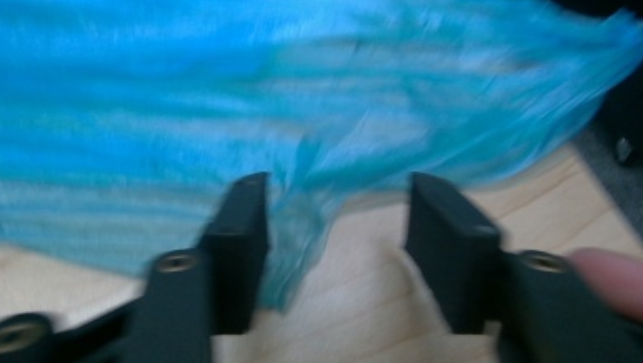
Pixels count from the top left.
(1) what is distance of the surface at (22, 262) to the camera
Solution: Approx. 0.111m.
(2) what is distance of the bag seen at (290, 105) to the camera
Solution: Approx. 0.143m.
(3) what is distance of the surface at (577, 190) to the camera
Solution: Approx. 0.137m.
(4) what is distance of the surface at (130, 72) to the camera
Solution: Approx. 0.147m.
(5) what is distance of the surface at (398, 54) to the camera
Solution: Approx. 0.162m.
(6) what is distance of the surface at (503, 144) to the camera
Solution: Approx. 0.132m.
